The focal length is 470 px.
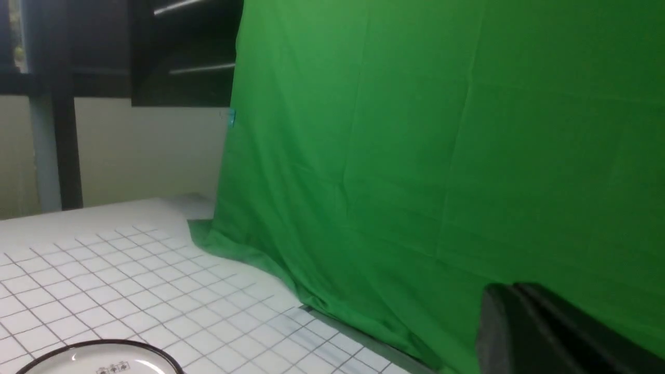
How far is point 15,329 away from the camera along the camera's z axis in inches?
24.57

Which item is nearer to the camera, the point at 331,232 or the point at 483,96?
the point at 483,96

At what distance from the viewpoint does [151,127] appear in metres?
1.321

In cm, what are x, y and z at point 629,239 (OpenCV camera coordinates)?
(33.8, 5.1, 55.7)

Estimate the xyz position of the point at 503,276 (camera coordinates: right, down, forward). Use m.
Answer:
(0.221, 0.111, 0.647)

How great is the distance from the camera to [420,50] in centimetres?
68.7

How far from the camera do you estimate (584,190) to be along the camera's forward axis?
1.905ft

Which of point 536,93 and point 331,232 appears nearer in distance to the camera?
point 536,93

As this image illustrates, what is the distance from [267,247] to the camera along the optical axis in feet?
2.998

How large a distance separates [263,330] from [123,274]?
27.0 centimetres

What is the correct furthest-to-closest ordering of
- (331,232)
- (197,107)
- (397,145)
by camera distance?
(197,107)
(331,232)
(397,145)

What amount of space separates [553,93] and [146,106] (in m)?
1.057

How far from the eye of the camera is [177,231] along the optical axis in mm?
989

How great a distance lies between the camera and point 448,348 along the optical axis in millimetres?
694

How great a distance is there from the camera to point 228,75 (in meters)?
1.221

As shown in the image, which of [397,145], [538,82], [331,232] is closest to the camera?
[538,82]

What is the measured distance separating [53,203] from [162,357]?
1.005 m

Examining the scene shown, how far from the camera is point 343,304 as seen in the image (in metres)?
0.796

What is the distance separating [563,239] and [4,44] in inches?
53.02

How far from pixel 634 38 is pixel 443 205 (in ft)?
1.004

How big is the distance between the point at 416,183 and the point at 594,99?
0.835ft

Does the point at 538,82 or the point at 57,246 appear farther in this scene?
the point at 57,246

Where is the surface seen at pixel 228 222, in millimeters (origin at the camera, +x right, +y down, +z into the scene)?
(-233, 55, 968)
